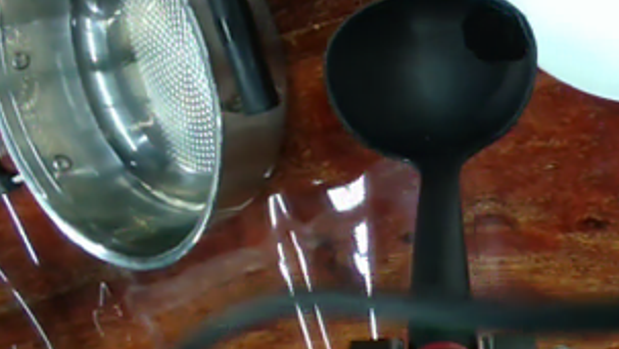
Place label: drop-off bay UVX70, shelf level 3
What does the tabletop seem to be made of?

Glossy, reddish-brown wood

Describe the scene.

A shiny metal pot or steamer with a perforated base and a dark handle lies tipped at the left of a glossy reddish-brown wood surface. A large black ladle-like utensil is to its right, with part of a white object in the top right corner. A blurry dark cable-like shape crosses the bottom of the view.

How far into the scene is the ladle cup @ (425, 72), counting from the camera (m)?

Roughly 0.312 meters from the viewpoint.

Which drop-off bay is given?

UVX70

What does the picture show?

A shiny metal pot and a black ladle-like utensil on a reddish-brown wood surface, with part of a white object in the corner.

